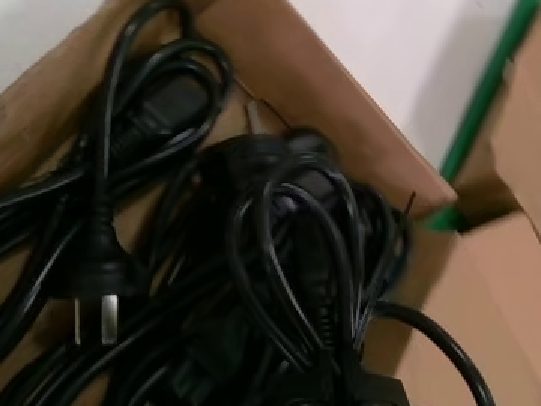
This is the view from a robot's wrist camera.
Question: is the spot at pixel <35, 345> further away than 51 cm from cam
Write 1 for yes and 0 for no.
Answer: 0

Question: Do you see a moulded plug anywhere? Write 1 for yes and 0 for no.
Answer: 1

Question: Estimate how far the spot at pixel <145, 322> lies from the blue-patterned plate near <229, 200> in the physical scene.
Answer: I can't answer that: there isn't a blue-patterned plate in the photo.

